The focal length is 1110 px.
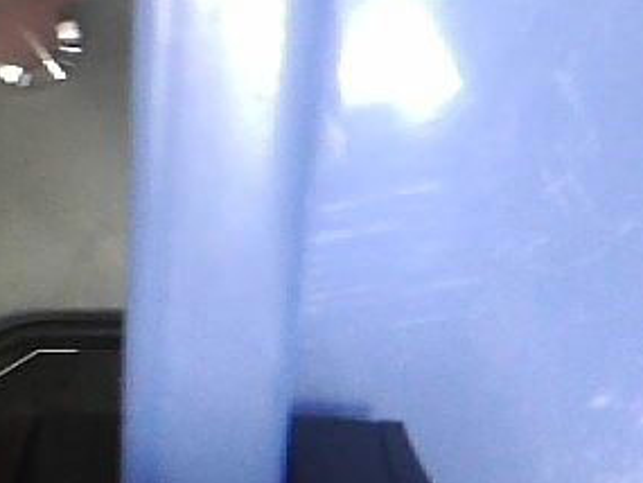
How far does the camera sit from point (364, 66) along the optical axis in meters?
0.125

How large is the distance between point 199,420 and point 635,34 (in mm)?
71

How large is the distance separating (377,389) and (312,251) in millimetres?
18

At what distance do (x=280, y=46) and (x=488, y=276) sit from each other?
57 millimetres

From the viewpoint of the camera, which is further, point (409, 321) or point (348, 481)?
point (409, 321)

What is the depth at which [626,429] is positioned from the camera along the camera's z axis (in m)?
0.142

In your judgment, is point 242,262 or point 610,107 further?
point 610,107

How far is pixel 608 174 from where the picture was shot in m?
0.134

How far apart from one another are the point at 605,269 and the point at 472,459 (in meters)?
0.028

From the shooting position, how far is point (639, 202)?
13.6 cm

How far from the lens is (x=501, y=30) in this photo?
0.418 ft

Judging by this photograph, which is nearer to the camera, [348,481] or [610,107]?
[348,481]

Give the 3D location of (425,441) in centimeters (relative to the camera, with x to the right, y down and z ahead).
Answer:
(1.2, 2.4, 13.8)

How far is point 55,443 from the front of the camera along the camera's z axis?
10.1cm

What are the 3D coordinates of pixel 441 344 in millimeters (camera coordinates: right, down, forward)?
(14, 12, 135)

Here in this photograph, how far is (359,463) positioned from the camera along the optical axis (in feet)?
0.335

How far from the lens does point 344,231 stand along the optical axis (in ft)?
0.426

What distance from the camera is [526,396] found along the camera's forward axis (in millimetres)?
139

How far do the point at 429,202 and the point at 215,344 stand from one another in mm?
47

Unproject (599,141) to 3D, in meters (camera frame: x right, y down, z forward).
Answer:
(0.031, -0.011, 0.133)
